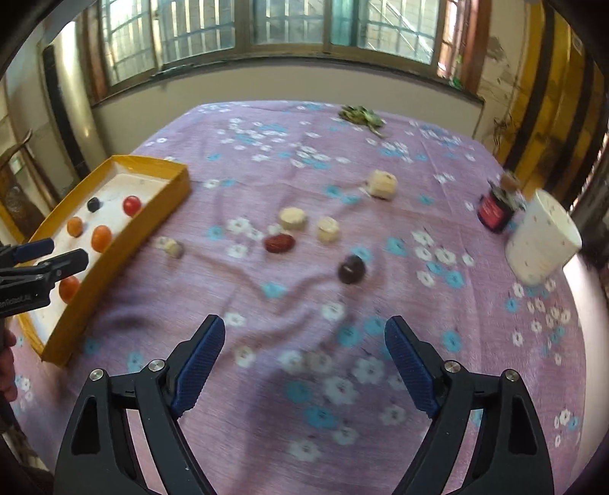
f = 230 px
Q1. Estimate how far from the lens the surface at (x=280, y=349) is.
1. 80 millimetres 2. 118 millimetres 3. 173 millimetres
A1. 3

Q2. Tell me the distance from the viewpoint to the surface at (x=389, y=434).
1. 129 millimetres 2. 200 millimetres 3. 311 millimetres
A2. 1

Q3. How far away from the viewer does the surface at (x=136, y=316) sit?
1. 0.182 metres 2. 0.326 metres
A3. 1

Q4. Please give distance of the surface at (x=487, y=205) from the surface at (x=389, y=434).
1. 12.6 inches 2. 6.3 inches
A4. 1

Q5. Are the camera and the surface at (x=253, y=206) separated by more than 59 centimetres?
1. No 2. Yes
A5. 1

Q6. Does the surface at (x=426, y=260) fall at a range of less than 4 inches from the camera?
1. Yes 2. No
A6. 2

